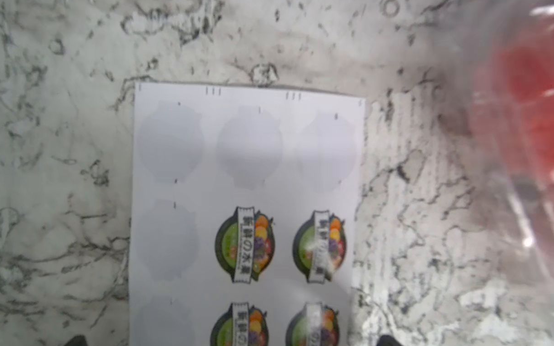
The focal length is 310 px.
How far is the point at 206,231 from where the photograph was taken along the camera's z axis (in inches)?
3.75

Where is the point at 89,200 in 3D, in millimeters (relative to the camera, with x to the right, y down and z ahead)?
(-59, 8, 87)

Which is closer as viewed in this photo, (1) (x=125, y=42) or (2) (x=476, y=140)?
(1) (x=125, y=42)

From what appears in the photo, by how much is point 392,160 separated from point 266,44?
0.054 metres

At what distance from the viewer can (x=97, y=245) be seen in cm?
8.8

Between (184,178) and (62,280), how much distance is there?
0.050m

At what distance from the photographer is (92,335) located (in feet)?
0.292

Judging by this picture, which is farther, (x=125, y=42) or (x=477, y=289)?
(x=477, y=289)

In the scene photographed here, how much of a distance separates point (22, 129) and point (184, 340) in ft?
0.265

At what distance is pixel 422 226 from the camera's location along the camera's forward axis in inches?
4.38

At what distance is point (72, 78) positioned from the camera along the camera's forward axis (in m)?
0.083

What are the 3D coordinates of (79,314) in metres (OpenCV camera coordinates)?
(-0.064, 0.043, 0.088)

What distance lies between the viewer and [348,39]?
0.333 ft

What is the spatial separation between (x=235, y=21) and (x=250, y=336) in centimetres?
9.5

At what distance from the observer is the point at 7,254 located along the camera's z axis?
82mm

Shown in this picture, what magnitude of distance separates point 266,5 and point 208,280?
8.3cm

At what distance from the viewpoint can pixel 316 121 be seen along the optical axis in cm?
10.1

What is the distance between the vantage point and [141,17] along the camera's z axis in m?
0.087

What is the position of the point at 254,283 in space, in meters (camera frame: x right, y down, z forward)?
(-0.008, 0.034, 0.100)
